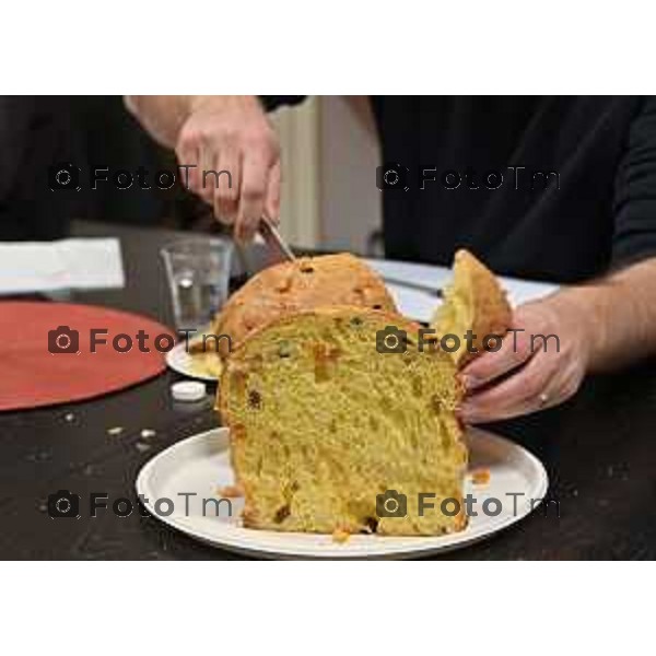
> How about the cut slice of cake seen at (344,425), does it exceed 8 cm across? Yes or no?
yes
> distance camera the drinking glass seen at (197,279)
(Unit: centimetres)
about 150.1 cm
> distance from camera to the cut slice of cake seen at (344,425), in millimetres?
about 1116 mm
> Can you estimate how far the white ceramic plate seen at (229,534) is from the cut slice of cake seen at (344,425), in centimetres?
about 9.8 cm
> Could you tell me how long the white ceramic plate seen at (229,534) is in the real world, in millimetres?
about 245 mm
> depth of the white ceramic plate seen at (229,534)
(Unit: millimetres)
about 1076 mm
